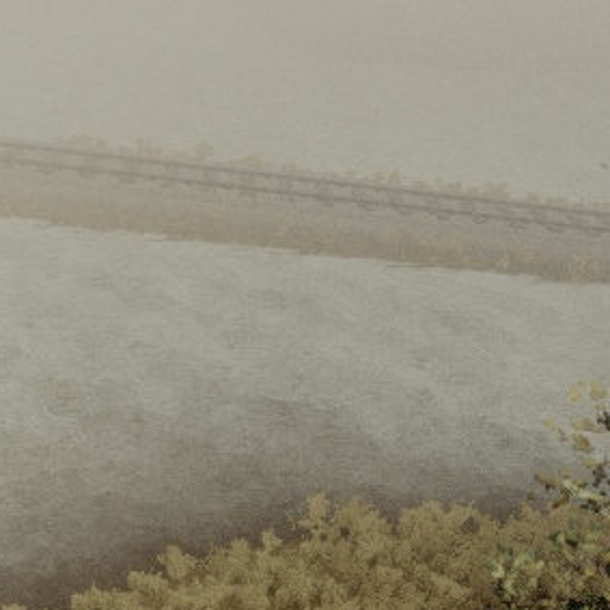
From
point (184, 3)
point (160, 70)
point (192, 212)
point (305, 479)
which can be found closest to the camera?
point (305, 479)

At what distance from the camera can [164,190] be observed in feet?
77.4

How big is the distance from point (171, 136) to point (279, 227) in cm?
1068

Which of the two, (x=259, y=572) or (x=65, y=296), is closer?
(x=259, y=572)

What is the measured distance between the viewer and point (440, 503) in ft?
44.3

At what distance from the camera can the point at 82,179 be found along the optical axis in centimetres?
2321

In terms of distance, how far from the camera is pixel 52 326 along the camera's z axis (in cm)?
1715

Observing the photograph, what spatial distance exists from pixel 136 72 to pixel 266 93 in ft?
25.4

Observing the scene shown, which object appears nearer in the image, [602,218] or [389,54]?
[602,218]

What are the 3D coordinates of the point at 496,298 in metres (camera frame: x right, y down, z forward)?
(6.08, -0.21, 22.78)

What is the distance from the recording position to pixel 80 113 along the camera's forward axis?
105 ft

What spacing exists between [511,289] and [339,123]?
17163 millimetres

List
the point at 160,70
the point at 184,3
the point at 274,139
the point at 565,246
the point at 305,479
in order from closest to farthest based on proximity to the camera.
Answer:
the point at 305,479
the point at 565,246
the point at 274,139
the point at 160,70
the point at 184,3

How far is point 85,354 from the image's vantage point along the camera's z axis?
1637 centimetres

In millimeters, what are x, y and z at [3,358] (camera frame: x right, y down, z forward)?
(-7136, 1263, 15705)

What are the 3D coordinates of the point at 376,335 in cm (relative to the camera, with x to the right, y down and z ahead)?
(192, 84, 1945)

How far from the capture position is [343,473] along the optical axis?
14.4 meters

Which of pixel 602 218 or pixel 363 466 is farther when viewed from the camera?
pixel 602 218
